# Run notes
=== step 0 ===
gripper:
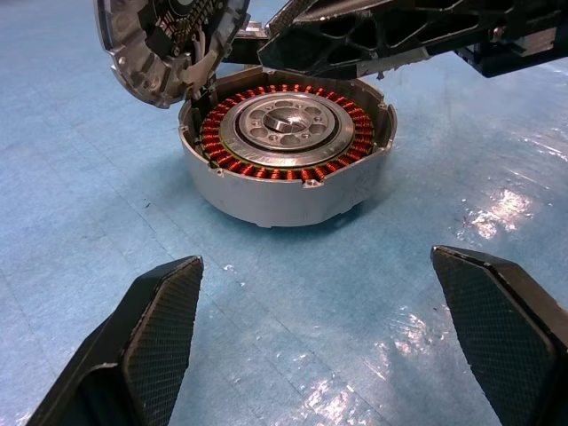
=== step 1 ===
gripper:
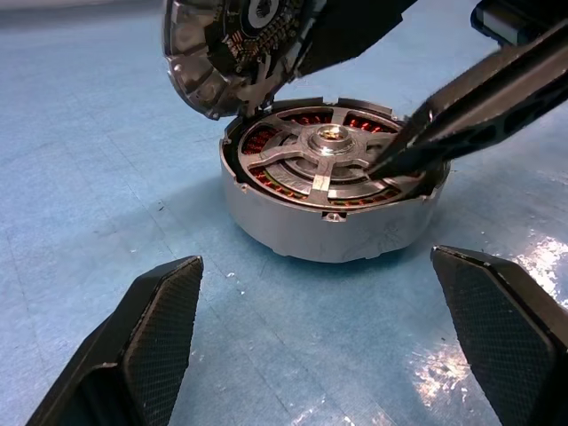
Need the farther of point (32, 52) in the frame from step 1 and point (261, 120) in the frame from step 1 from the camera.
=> Point (32, 52) in the frame from step 1
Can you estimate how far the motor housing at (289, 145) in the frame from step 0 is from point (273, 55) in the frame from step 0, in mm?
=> 34 millimetres
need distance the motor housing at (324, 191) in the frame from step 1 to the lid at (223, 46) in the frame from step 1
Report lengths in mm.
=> 63 millimetres
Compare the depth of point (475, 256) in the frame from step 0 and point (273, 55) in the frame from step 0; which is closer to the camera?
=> Point (475, 256) in the frame from step 0
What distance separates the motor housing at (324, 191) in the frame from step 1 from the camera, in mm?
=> 123 millimetres
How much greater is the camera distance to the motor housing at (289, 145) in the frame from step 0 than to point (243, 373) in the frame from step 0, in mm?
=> 31 millimetres
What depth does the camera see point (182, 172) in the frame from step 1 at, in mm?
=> 180 millimetres
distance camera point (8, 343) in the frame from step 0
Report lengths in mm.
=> 113 millimetres
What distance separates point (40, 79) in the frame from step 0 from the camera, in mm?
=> 237 millimetres
